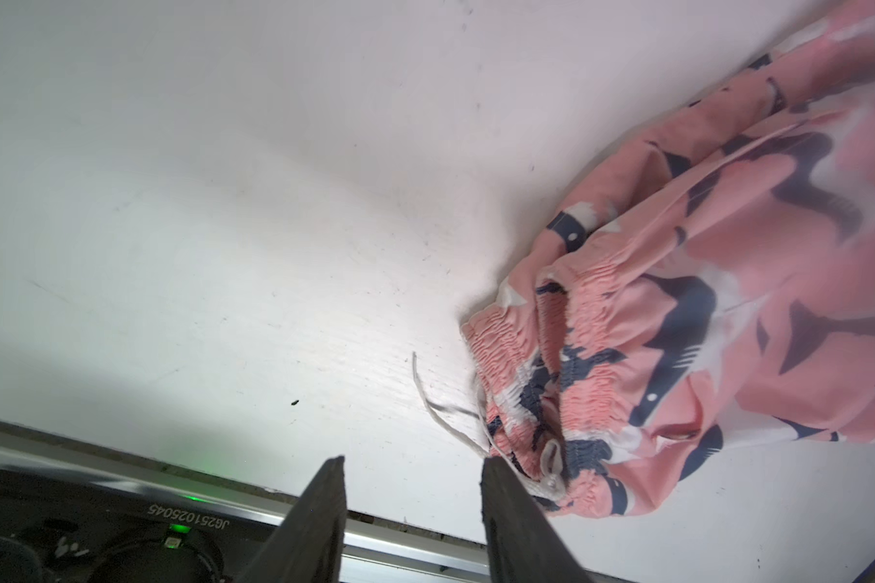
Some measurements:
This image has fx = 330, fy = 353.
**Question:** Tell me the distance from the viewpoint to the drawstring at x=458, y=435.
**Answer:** 22.9 cm

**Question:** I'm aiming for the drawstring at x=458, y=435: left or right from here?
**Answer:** Right

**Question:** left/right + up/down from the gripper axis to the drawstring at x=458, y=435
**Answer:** 2.8 cm to the right, 10.2 cm down

